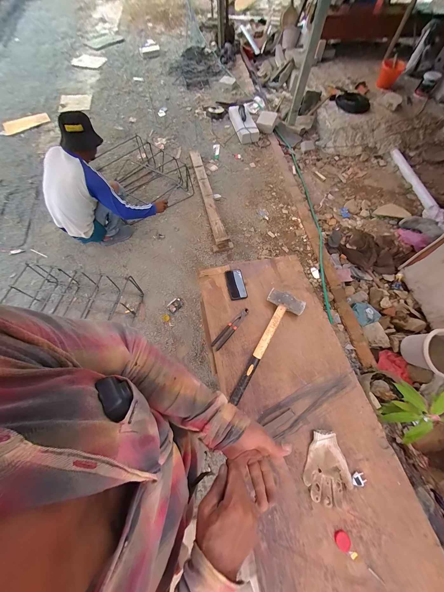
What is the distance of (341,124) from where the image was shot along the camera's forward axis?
200.0 centimetres

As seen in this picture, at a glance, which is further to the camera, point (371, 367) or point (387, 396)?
point (371, 367)

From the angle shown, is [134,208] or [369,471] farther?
[134,208]

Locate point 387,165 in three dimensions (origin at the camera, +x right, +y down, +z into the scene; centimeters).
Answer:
(153.2, -120.6, 195.5)

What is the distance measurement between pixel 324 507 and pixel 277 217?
1.703 meters

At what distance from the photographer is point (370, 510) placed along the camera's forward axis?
60.7cm

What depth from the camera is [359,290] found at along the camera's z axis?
155.0 centimetres

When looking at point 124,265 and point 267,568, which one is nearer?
point 267,568

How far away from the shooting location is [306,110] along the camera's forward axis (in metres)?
2.034

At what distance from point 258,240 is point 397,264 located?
3.381 ft

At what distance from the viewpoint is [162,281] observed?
1.508m

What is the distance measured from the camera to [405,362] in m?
1.294

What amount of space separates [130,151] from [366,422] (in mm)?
2337

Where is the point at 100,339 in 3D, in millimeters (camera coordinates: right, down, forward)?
(-174, 62, 302)

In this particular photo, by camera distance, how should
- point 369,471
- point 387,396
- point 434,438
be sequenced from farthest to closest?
point 434,438 → point 387,396 → point 369,471

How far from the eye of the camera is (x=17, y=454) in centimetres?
13.9

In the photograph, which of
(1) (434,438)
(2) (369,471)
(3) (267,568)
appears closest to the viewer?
(3) (267,568)

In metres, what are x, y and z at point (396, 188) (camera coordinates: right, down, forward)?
(1.537, -0.952, 1.865)

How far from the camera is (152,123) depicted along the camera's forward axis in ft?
6.664

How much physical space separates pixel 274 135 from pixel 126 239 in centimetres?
173.6

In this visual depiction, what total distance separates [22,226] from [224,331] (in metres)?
1.676

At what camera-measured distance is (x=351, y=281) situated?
1570 mm

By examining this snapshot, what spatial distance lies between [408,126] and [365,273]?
154.7 centimetres
